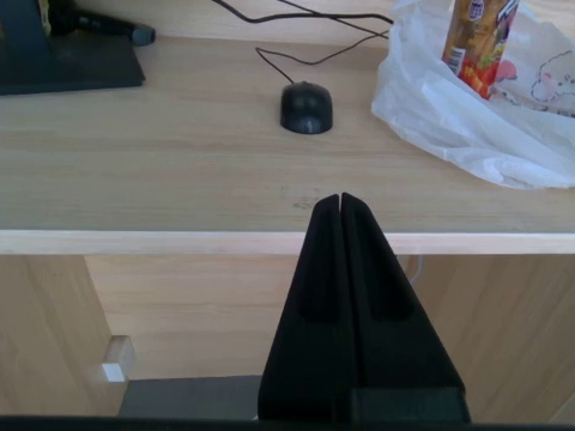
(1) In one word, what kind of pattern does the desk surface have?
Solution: Woodgrain
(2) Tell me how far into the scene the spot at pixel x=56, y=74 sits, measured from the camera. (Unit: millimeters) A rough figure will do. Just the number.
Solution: 436
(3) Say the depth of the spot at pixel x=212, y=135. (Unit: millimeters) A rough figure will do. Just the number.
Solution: 361
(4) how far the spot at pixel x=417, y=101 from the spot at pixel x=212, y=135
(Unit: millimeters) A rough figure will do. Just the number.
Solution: 188
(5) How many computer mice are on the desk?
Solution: There is one computer mouse on the desk.
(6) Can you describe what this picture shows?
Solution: A black gripper points toward a light wooden desk holding a black wired mouse, a white plastic bag with a colorful container, and a dark stand at the left.
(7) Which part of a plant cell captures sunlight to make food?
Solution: The chloroplast
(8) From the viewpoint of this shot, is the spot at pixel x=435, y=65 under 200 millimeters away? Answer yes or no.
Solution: No.
